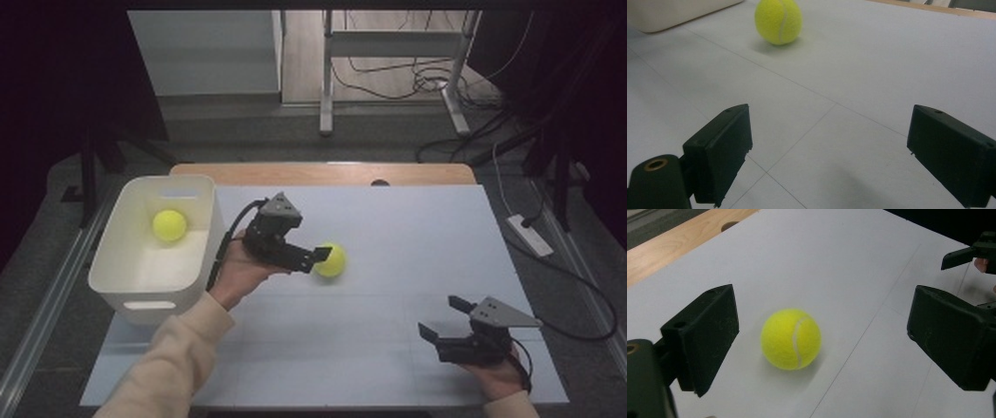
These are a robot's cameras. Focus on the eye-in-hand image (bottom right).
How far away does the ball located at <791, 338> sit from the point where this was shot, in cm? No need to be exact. 20 centimeters
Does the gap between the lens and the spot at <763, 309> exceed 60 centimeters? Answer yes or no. no
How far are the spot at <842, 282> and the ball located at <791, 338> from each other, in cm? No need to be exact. 17 centimeters
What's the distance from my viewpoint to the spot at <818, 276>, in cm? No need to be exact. 33 centimeters
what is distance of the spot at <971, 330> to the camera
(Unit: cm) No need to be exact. 7 centimeters
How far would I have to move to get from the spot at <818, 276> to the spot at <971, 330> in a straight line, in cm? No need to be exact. 28 centimeters
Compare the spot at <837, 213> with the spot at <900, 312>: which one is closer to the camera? the spot at <900, 312>
